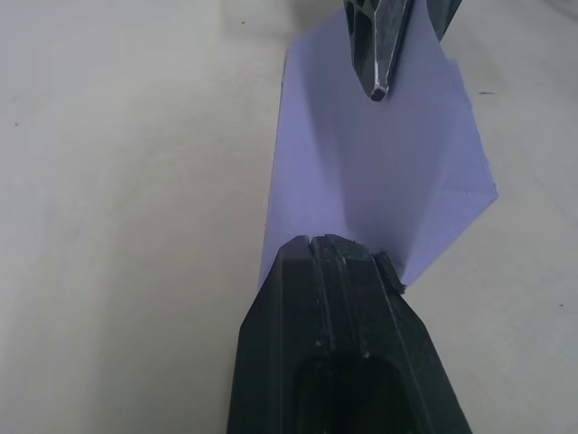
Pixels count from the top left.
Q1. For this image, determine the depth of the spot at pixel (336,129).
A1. 4.7 inches

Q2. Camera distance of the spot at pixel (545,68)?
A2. 6.2 inches

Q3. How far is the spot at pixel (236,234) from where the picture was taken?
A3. 4.2 inches

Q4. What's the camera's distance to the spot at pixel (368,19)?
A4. 3.8 inches

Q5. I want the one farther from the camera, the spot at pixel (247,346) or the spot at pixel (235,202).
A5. the spot at pixel (235,202)

